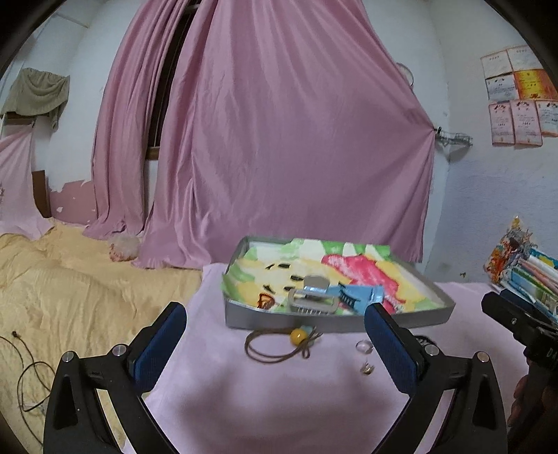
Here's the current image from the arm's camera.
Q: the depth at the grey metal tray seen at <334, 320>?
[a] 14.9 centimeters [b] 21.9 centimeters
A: b
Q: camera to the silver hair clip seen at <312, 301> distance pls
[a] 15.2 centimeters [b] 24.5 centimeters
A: b
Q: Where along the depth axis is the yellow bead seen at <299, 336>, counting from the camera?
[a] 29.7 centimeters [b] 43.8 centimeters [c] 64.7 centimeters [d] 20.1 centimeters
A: d
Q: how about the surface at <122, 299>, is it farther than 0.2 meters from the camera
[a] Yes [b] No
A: a
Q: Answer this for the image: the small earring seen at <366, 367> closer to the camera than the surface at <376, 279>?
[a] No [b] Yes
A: b
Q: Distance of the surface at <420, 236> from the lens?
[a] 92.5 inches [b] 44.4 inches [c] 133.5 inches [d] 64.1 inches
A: b
